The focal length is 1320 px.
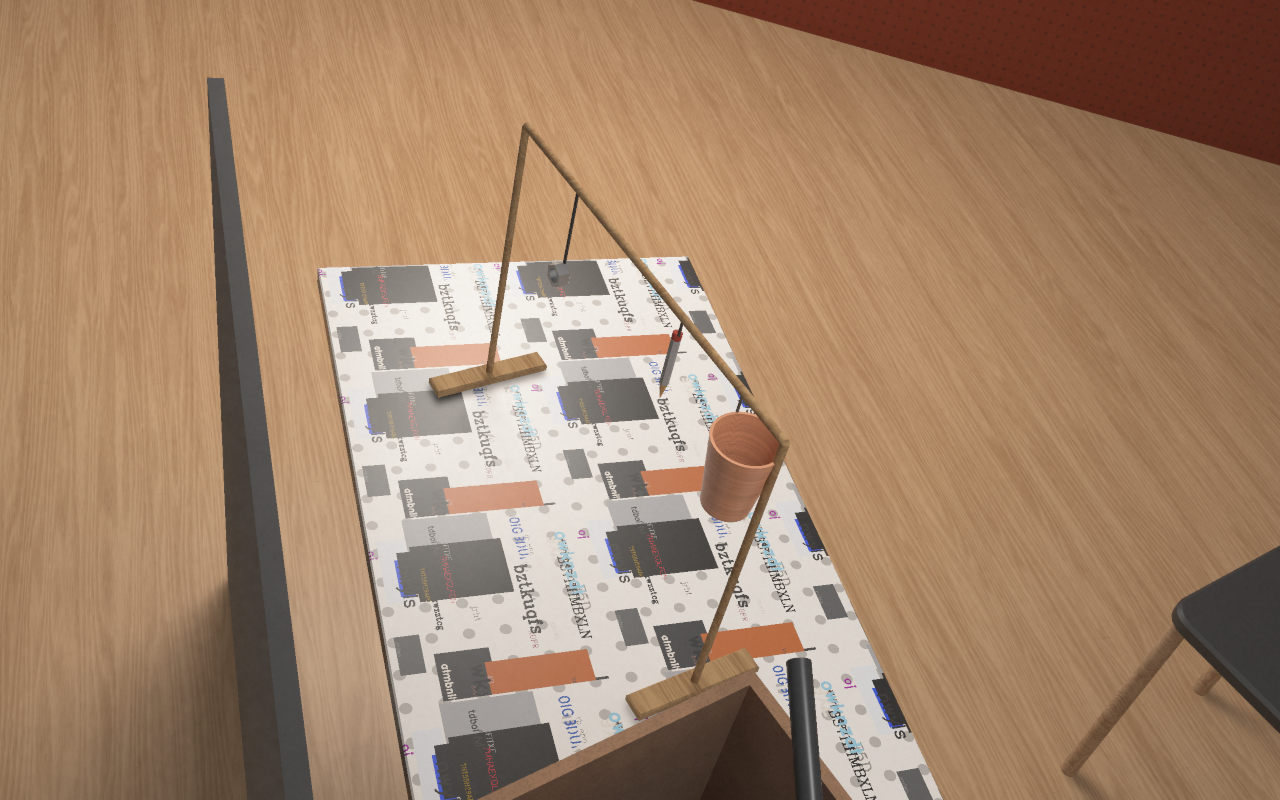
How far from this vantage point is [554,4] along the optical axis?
3983 millimetres

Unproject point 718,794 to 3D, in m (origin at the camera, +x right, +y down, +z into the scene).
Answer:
(0.079, 0.397, 1.331)

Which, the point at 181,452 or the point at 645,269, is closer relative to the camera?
the point at 645,269

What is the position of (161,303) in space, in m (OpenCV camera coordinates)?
(-0.996, -0.201, 2.752)

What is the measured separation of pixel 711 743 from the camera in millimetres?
1273

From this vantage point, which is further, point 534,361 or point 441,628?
point 534,361

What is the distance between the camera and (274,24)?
360.6 cm

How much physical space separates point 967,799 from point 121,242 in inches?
81.11

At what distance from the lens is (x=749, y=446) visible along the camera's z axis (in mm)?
1283

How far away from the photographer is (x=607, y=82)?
3.72m

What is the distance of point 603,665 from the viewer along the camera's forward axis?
1474 millimetres

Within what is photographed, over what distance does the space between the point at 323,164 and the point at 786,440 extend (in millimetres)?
2270

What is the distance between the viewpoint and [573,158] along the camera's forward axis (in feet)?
11.21

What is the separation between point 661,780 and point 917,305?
7.120 ft

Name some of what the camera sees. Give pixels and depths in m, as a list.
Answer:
- cup [731,478]: 1.229 m
- nut [558,274]: 1.488 m

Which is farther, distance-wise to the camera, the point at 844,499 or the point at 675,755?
the point at 844,499

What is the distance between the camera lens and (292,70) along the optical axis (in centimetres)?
346.3

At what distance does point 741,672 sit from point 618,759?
1.138ft
